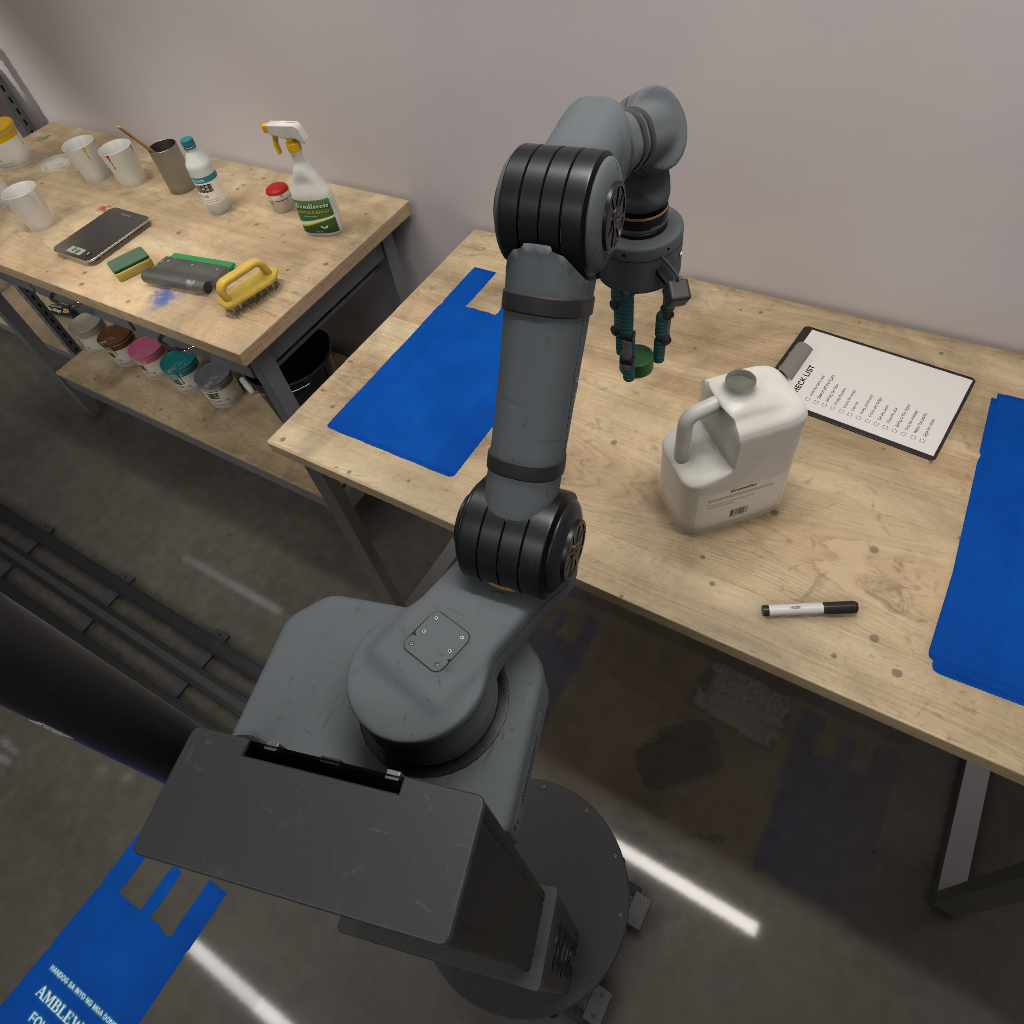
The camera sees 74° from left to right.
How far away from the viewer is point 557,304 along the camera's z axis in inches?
20.80

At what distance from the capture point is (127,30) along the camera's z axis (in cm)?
186.1

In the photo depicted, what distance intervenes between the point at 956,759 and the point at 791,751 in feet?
1.26

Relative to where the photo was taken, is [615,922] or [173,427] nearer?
[615,922]

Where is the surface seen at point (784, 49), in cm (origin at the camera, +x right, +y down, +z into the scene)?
(44.3, -75.2, 110.0)

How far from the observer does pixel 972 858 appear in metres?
1.54

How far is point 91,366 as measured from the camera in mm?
2618

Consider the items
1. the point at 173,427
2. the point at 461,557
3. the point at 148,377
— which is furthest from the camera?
the point at 148,377

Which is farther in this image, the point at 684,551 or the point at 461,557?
the point at 684,551

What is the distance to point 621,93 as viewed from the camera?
1.29 meters

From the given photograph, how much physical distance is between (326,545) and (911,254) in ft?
5.93

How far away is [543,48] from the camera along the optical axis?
4.274 feet

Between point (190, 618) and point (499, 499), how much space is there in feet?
6.26

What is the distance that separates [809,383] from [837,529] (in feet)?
1.08

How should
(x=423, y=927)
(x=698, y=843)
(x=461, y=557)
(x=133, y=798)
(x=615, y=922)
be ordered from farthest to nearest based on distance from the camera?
(x=133, y=798)
(x=698, y=843)
(x=615, y=922)
(x=461, y=557)
(x=423, y=927)

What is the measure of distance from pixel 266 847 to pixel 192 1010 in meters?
1.54

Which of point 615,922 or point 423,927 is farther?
point 615,922

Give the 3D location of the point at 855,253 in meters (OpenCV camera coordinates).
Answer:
(0.653, -0.491, 1.286)

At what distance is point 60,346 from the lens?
2974 millimetres

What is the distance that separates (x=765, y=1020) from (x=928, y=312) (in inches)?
58.09

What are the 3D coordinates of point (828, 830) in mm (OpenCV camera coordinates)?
(750, 755, 1604)

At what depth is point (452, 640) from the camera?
0.62m

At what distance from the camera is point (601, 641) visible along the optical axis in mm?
1955
